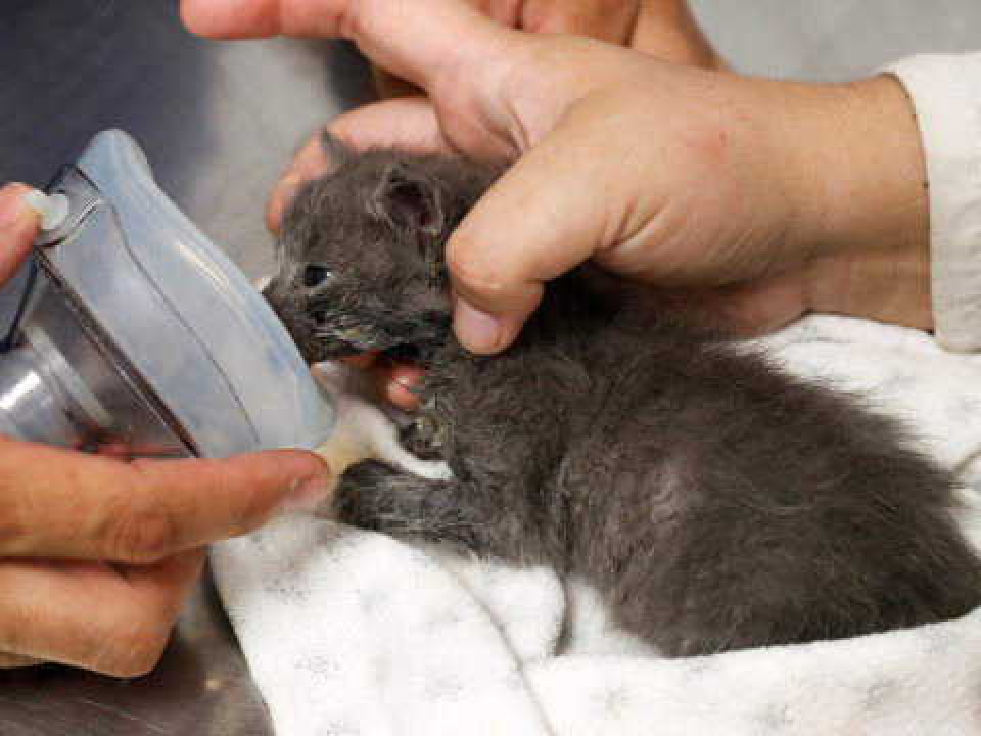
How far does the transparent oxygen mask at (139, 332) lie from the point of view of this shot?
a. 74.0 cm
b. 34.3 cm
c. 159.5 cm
b
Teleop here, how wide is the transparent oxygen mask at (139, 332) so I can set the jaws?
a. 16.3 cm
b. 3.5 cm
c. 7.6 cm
c
